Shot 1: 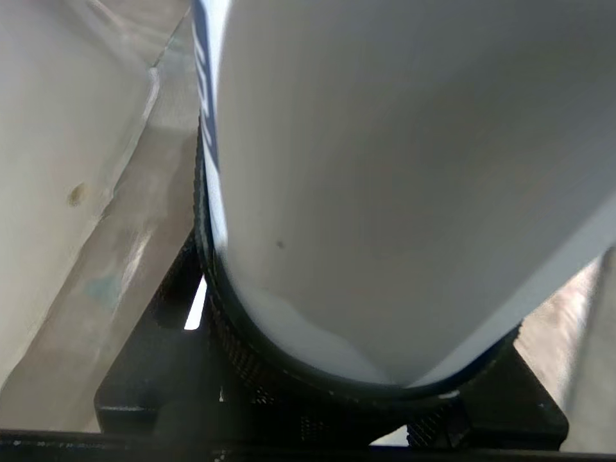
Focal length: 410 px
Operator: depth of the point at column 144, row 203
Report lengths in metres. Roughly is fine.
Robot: Looks like 0.33 m.
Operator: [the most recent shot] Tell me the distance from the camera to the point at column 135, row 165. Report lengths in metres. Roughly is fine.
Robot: That's 0.33 m.
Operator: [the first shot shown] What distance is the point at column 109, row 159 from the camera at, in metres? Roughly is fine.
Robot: 0.32 m.
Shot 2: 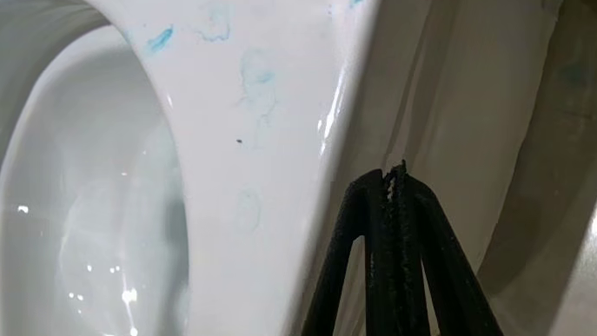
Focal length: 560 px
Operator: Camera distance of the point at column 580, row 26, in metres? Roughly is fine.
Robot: Roughly 0.54 m from the viewpoint.
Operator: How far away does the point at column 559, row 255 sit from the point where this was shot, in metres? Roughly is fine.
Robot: The depth is 0.53 m.
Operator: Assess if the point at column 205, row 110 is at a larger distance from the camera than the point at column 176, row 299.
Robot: No.
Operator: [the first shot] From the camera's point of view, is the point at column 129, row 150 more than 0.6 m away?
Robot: No.
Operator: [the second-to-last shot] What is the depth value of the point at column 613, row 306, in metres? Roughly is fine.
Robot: Somewhere near 0.28 m.
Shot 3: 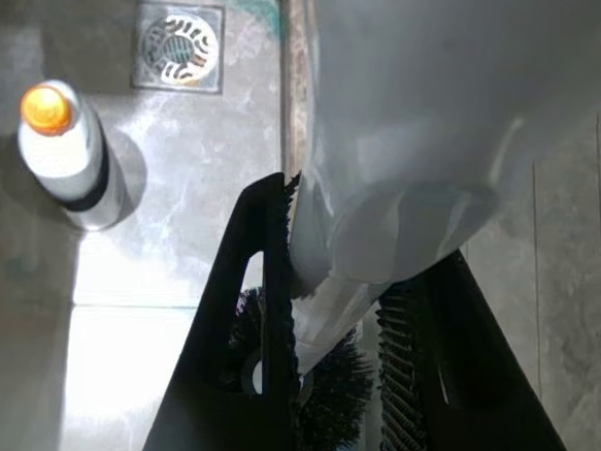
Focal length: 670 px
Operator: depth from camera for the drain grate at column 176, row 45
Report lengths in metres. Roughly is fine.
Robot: I'd estimate 0.75 m.
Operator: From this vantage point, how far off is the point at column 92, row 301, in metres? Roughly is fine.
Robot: 0.70 m.
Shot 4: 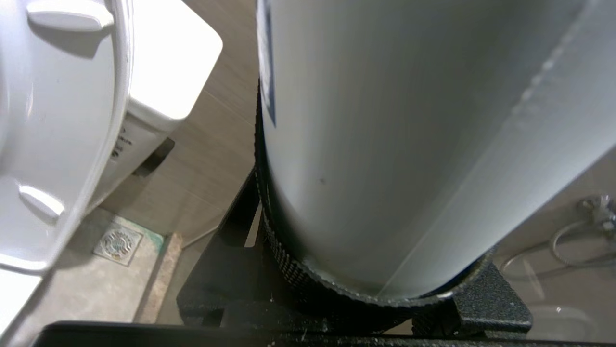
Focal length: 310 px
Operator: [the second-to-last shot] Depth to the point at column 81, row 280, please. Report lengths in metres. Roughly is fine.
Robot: 0.70 m from the camera.
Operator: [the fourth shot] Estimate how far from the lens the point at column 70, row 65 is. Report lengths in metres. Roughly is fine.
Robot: The point at column 70, row 65 sits about 0.21 m away.
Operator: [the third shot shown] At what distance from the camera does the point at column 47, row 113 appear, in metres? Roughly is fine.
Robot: Roughly 0.44 m.
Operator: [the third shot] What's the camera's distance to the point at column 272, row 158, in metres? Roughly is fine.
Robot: The depth is 0.75 m.
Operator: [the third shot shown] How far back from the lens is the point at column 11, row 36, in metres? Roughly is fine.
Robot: I'd say 0.72 m.
